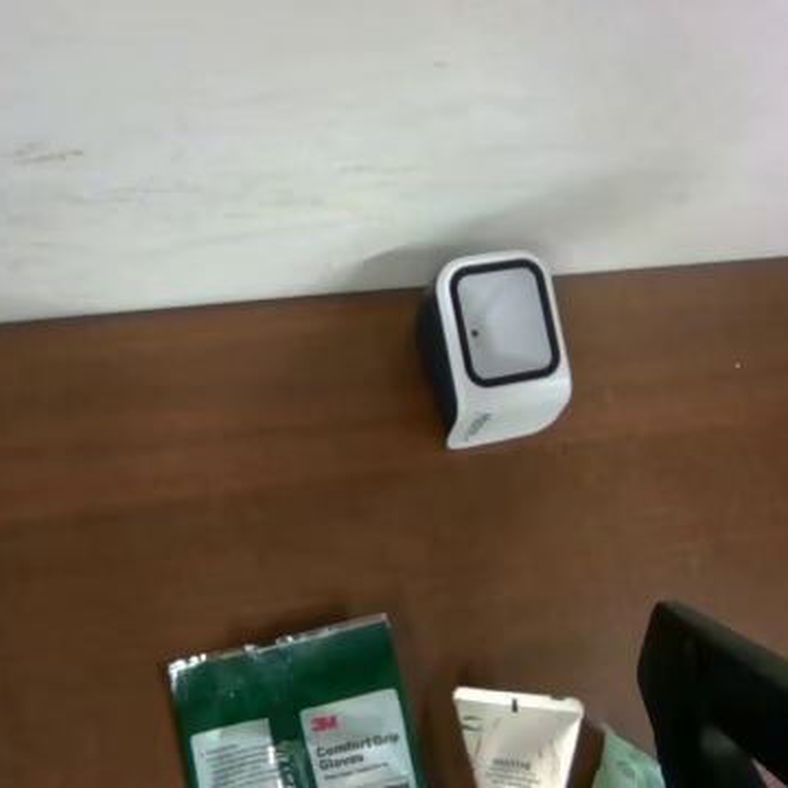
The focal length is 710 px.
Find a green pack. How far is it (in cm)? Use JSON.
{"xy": [290, 708], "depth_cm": 43.7}
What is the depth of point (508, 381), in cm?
49.5
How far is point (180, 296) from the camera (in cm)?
55.1
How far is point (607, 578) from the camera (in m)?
0.516
